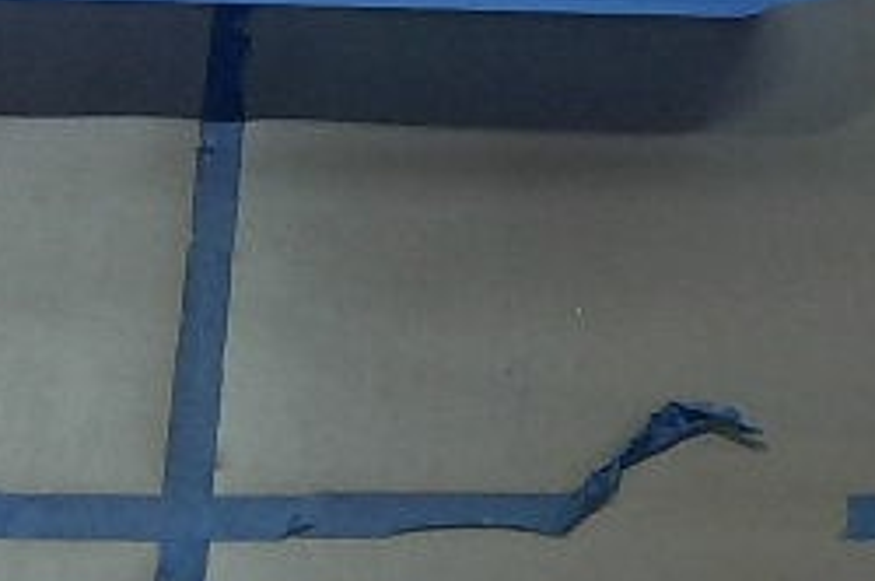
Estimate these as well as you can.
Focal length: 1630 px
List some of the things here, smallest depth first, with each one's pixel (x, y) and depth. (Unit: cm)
1. blue tape: [246, 519], 32.9 cm
2. blue tape: [208, 281], 36.2 cm

